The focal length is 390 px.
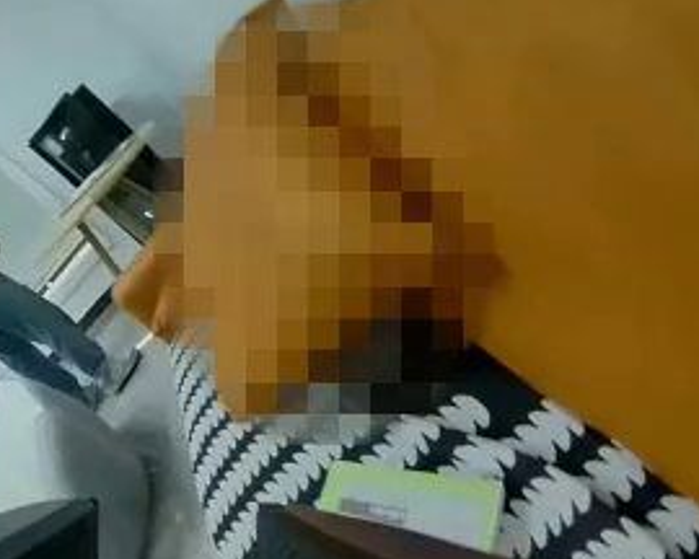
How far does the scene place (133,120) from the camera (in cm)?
213.8

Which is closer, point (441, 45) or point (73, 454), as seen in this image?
point (441, 45)

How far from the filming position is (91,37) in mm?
1827

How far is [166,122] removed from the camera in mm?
2234

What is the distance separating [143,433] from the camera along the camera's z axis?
120.6 cm

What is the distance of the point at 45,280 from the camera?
90.67 inches

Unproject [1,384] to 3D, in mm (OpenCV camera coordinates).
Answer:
(-1062, 326, 863)

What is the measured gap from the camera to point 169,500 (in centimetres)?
96.1

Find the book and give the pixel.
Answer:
[412,503]

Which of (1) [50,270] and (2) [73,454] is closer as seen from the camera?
(2) [73,454]

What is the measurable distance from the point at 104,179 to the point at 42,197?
1779mm

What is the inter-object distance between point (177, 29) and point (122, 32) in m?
0.808

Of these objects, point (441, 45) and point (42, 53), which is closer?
point (441, 45)

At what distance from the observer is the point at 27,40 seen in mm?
1632

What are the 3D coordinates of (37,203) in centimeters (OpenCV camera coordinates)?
(-204.8, -60.1, 208.1)

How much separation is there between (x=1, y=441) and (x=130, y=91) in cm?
213.6

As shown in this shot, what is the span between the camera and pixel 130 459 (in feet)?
3.225

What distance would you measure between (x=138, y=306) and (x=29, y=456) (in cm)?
51.8
